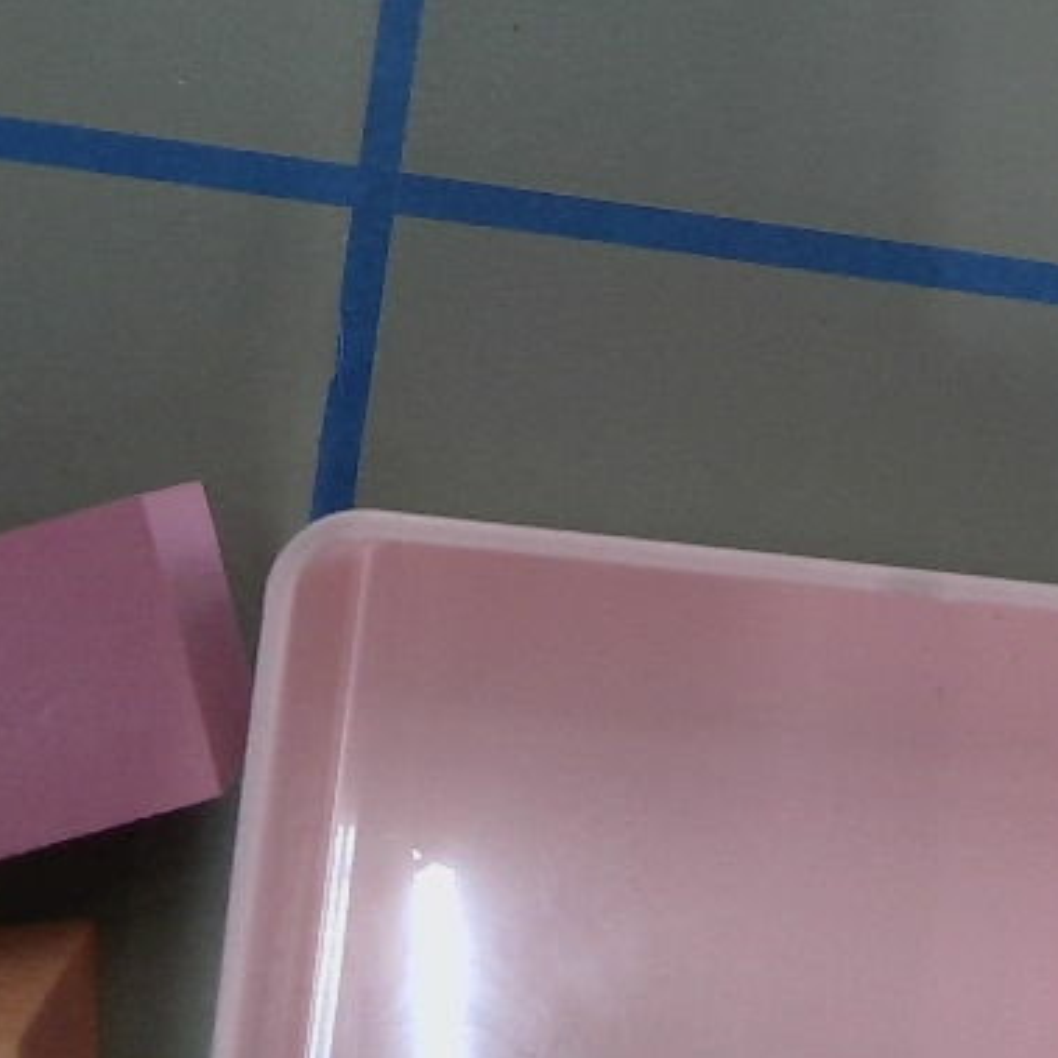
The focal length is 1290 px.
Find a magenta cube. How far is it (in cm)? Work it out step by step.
Position in the image: (57, 682)
Edge pixels: (16, 531), (98, 830)
Span in pixels = √((98 − 16)² + (830 − 531)²) = 310 px
Physical span ≈ 5.9 cm
Depth = focal length × physical span ÷ span in pixels = 1290 × 5.9 ÷ 310 = 24.6 cm
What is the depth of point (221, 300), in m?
0.306
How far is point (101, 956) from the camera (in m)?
0.303
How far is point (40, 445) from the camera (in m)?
0.303
